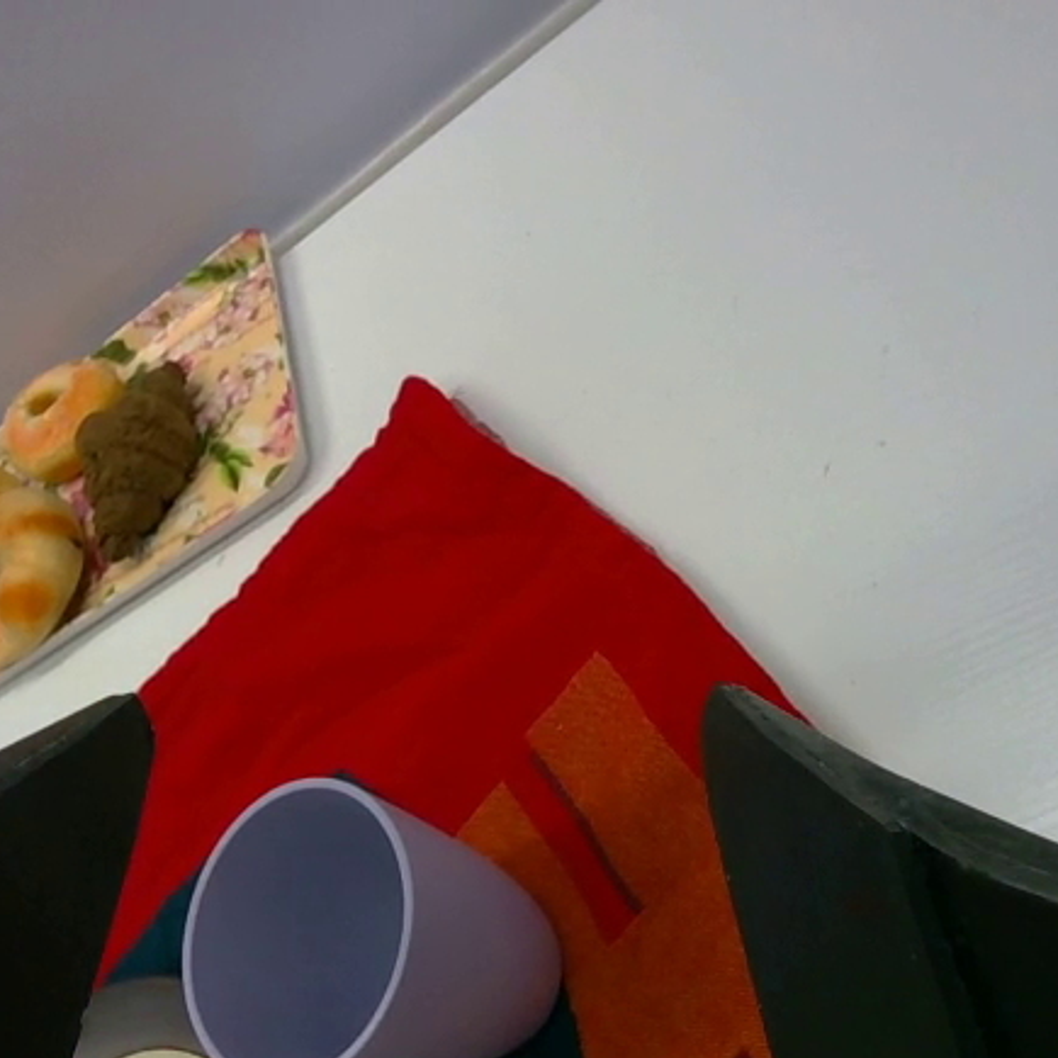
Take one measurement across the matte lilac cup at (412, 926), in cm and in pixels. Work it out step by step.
Actual size ~ 10.6 cm
Endpoints: (182, 944), (544, 916)
Size in the image = sqrt((544 - 182)**2 + (944 - 916)**2) = 363 px
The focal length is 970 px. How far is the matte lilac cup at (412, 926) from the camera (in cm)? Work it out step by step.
Depth = focal length * actual size / size in the image = 970 * 10.6 / 363 = 28.3 cm
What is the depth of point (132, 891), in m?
0.42
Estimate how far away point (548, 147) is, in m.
0.48
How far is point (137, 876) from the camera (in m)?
0.42
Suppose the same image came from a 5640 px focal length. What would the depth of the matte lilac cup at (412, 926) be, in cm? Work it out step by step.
Depth = focal length * actual size / size in the image = 5640 * 10.6 / 363 = 164.7 cm
